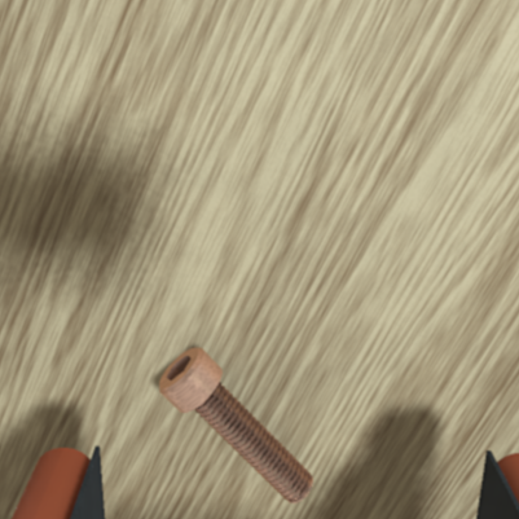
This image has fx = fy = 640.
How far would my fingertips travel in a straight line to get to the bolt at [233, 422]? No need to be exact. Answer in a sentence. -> The separation between the fingertips and the bolt at [233, 422] measures 3 cm.
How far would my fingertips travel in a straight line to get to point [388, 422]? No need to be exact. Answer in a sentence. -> The separation between the fingertips and point [388, 422] measures 5 cm.
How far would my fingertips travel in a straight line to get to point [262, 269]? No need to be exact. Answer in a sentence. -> The separation between the fingertips and point [262, 269] measures 5 cm.
